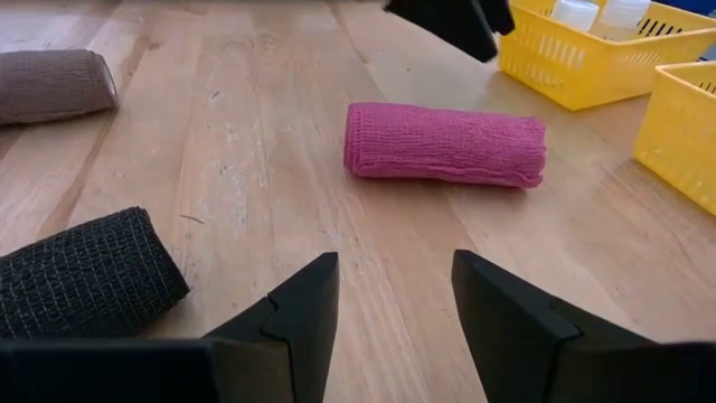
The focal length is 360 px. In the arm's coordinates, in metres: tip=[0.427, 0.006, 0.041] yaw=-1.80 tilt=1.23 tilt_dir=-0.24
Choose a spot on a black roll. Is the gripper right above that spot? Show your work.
Black roll: pixel (93, 281)
Where the gripper would land: (383, 347)
Offset right in the picture ≈ -0.097 m
Offset up in the picture ≈ 0.002 m
Picture right, in the arm's axes = (cos(yaw), sin(yaw)) = (cos(-1.80), sin(-1.80)) = (-0.227, -0.974)
Picture up, in the arm's axes = (-sin(yaw), cos(yaw)) = (0.974, -0.227)
Move = offset right × picture right + offset up × picture up = -0.097 × (-0.227, -0.974) + 0.002 × (0.974, -0.227) = (0.024, 0.094) m
New position = tip + move = (0.427, 0.006) + (0.024, 0.094) = (0.451, 0.100) m
Length of the move = √(0.024² + 0.094²) = 0.097 m
Lined up (within 0.02 m)? 0.097 ≥ 0.02, so no
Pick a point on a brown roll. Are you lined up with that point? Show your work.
Brown roll: pixel (56, 82)
Where the gripper would land: (383, 347)
Offset right in the picture ≈ -0.190 m
Offset up in the picture ≈ 0.137 m
Picture right, in the arm's axes = (cos(yaw), sin(yaw)) = (cos(-1.80), sin(-1.80)) = (-0.227, -0.974)
Picture up, in the arm's axes = (-sin(yaw), cos(yaw)) = (0.974, -0.227)
Move = offset right × picture right + offset up × picture up = -0.190 × (-0.227, -0.974) + 0.137 × (0.974, -0.227) = (0.177, 0.154) m
New position = tip + move = (0.427, 0.006) + (0.177, 0.154) = (0.604, 0.160) m
Length of the move = √(0.177² + 0.154²) = 0.235 m
Lined up (within 0.02 m)? 0.235 ≥ 0.02, so no
